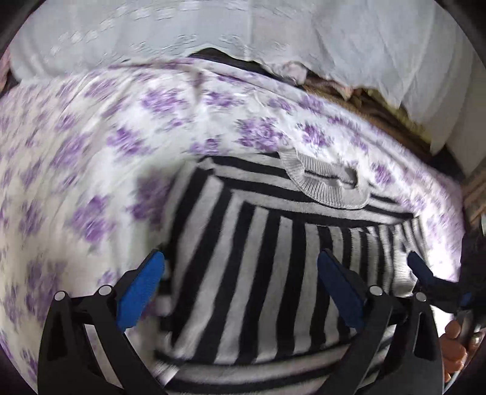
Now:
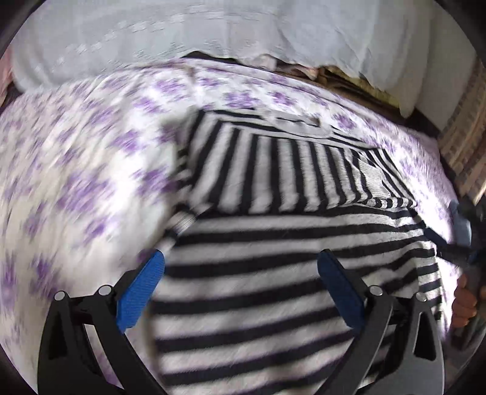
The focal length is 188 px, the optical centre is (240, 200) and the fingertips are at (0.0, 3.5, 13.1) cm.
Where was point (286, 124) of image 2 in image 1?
[317, 185]
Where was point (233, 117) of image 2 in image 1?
[246, 173]
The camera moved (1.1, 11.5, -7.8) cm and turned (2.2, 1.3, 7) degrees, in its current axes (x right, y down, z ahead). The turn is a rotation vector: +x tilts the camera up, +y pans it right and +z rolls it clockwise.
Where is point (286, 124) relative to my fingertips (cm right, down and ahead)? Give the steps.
Same point in image 1: (317, 185)
Lens distortion: too large to triangulate
Depth by eye ≈ 31.1 cm
Right of the camera ≈ 8.3 cm
Down from the camera ≈ -13.7 cm
Offset = (right, down, depth) − fingertips = (8.3, -13.7, 31.1) − (0.0, 3.5, 13.1) = (8.3, -17.2, 18.0) cm
Is that point where the fingertips would close? no
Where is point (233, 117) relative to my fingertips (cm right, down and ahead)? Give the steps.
Same point in image 1: (246, 173)
Lens distortion: too large to triangulate
Depth by eye ≈ 29.1 cm
Right of the camera ≈ -1.2 cm
Down from the camera ≈ -13.8 cm
Offset = (right, down, depth) − fingertips = (-1.2, -13.8, 29.1) − (0.0, 3.5, 13.1) = (-1.2, -17.3, 16.0) cm
Is that point where the fingertips would close? no
